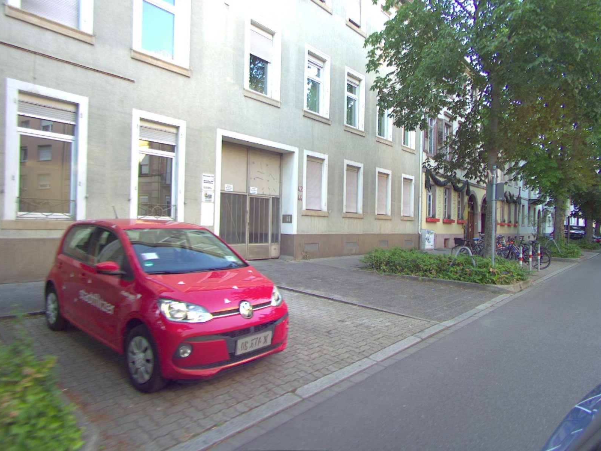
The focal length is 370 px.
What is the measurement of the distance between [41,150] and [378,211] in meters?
14.1

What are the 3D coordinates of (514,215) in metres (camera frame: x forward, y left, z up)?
(35.44, -19.97, 0.90)

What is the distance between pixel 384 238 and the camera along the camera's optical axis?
689 inches

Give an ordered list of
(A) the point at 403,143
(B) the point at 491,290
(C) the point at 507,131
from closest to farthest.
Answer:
(B) the point at 491,290 → (C) the point at 507,131 → (A) the point at 403,143

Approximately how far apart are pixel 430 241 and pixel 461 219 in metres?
5.58

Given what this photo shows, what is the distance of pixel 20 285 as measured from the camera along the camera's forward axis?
22.7 ft

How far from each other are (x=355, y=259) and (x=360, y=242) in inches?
88.2

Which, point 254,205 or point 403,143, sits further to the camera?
point 403,143

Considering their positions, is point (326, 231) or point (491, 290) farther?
point (326, 231)

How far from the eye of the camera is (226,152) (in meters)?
11.6

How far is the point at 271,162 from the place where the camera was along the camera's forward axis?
42.7ft

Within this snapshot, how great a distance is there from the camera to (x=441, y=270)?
10651 millimetres

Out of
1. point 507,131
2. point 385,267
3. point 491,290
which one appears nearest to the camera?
point 491,290

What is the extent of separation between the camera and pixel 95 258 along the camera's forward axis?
421cm

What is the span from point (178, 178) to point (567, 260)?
729 inches

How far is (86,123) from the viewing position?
8.03 m

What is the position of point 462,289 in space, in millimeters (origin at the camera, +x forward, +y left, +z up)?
(8920, -3816, -1457)

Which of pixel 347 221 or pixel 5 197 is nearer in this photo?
pixel 5 197

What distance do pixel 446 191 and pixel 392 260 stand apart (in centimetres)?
1402

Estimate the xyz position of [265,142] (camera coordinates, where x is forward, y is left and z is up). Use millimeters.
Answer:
(11857, 1135, 2547)

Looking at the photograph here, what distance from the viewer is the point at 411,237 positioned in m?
19.5

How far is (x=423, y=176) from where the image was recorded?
20647 millimetres

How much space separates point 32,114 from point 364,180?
12171 mm
